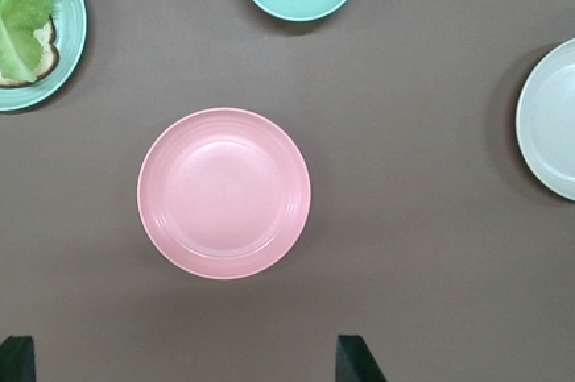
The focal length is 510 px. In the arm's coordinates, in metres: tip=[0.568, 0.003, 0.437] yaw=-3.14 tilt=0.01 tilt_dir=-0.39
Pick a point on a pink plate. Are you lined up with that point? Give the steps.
Pink plate: pixel (224, 189)
Where the gripper would land: (213, 176)
Gap right in the picture ~ 0.013 m
Gap up in the picture ~ -0.015 m
Picture right, in the arm's axes = (cos(yaw), sin(yaw)) = (cos(-3.14), sin(-3.14)) = (-1.000, -0.002)
Picture up, in the arm's axes = (-sin(yaw), cos(yaw)) = (0.002, -1.000)
Move = gap right * picture right + gap up * picture up = 0.013 * (-1.000, -0.002) + (-0.015) * (0.002, -1.000) = (-0.013, 0.015) m
Goal = tip + move = (0.568, 0.003) + (-0.013, 0.015) = (0.555, 0.018) m
Distance to move = sqrt((-0.013)**2 + 0.015**2) = 0.01985 m
Lined up (within 0.02 m)? 0.01985 < 0.02, so yes
